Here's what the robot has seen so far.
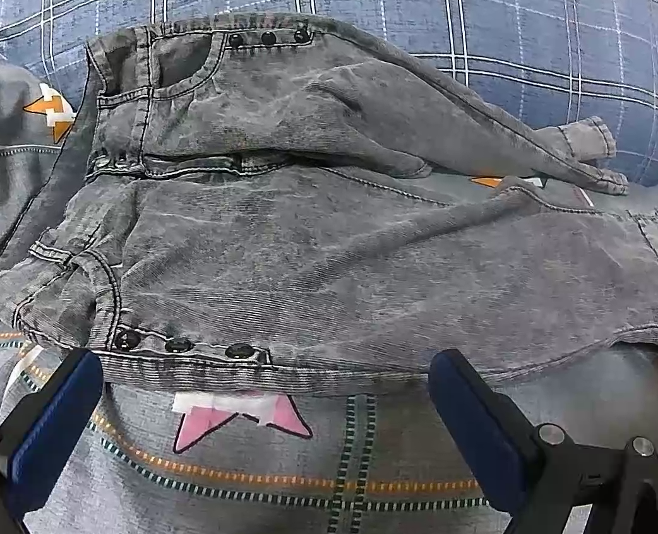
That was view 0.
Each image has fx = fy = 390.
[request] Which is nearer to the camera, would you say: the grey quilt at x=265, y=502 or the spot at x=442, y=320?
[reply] grey quilt at x=265, y=502
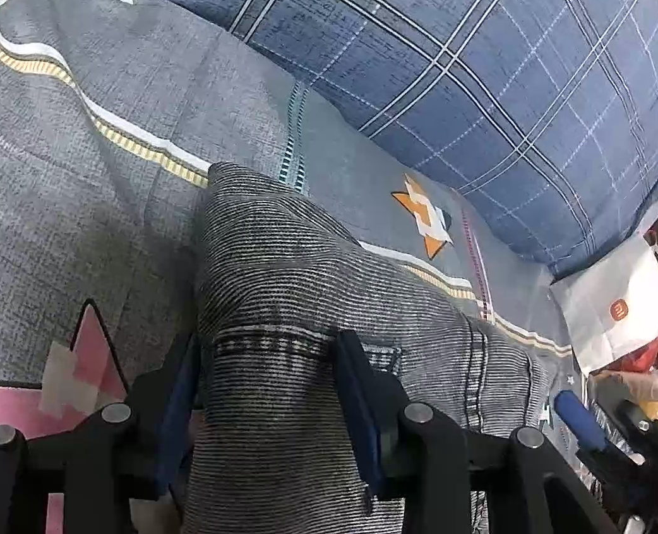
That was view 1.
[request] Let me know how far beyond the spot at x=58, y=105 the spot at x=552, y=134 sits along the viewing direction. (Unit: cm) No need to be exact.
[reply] 25
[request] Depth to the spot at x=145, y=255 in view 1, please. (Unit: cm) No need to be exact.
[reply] 15
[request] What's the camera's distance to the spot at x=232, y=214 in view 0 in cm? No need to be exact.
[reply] 29
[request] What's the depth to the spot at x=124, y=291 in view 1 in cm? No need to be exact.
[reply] 14
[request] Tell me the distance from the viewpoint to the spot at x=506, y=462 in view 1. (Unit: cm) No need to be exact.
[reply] 7
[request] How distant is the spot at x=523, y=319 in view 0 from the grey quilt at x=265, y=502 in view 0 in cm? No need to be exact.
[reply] 18
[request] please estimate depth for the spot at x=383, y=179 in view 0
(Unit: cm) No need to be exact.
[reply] 33
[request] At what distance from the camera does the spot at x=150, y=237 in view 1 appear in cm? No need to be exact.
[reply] 15
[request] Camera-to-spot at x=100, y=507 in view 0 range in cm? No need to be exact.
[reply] 14
